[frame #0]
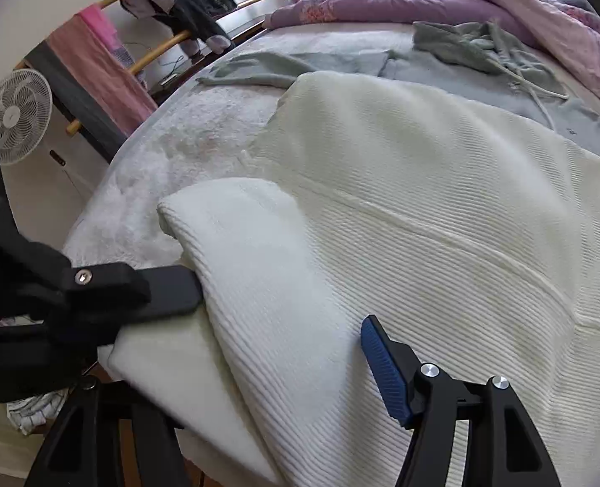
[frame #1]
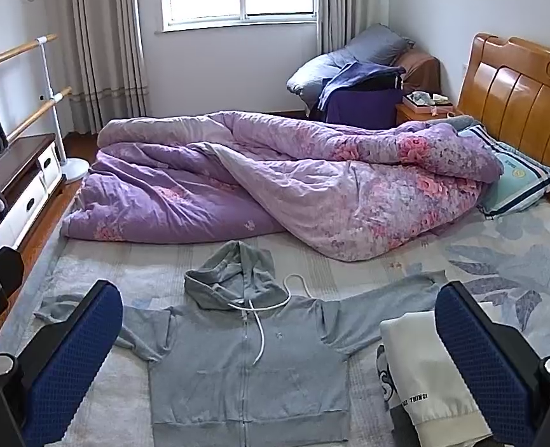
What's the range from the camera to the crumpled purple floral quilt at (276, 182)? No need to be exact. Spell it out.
One thousand three hundred seventy-eight millimetres
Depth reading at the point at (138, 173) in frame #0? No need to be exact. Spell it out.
Three hundred seventy-four millimetres
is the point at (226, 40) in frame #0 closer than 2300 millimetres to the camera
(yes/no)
Yes
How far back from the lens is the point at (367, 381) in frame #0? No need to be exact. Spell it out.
Ninety-eight millimetres
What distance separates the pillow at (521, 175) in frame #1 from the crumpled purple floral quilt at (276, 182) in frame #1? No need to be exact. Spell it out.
One thousand eighty-two millimetres
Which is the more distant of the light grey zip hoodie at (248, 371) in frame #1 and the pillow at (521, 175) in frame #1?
The pillow
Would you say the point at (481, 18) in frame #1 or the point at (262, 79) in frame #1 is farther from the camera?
The point at (262, 79) in frame #1
